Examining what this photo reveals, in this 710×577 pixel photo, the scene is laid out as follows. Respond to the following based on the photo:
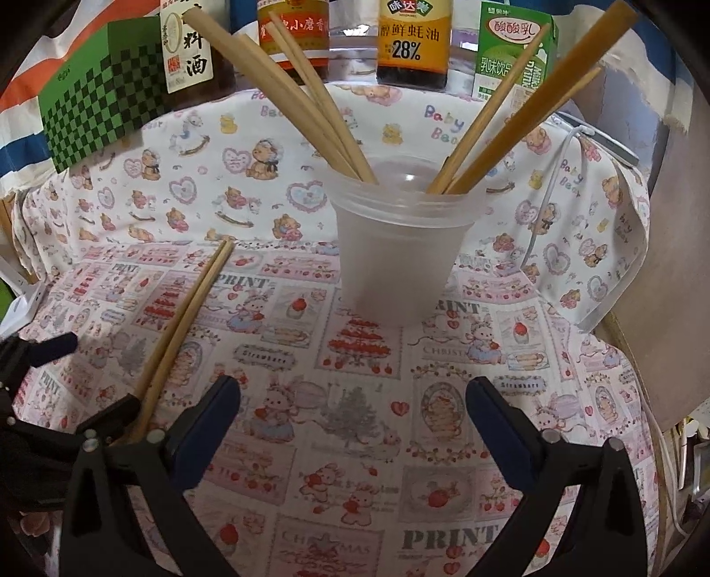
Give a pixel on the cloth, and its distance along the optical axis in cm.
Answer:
[355,444], 13.2 cm

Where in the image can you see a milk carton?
[510, 48]

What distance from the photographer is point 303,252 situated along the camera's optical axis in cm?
24.4

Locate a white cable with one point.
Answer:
(553, 178)

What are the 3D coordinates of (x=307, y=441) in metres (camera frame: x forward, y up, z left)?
(0.132, -0.077, 0.025)

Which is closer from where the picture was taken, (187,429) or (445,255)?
(187,429)

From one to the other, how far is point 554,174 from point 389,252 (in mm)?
181

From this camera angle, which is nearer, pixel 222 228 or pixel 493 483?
pixel 493 483

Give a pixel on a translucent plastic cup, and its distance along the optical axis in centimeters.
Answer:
(396, 248), 13.4 centimeters

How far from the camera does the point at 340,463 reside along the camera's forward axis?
12.4cm

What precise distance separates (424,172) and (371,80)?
135 millimetres

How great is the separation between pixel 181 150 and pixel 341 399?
9.74 inches

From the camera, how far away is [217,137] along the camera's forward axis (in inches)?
7.01

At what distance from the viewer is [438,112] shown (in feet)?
0.504

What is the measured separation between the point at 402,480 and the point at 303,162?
0.230m

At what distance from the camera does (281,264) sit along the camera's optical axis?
0.233 meters

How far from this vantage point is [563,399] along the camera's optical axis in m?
0.137

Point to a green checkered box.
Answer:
(102, 89)

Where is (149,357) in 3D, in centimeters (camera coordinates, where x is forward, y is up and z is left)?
(16.0, -4.4, 15.4)

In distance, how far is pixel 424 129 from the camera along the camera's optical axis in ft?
0.542

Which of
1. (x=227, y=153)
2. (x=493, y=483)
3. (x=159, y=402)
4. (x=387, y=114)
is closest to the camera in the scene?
(x=493, y=483)

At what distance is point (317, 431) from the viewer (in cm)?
13.7
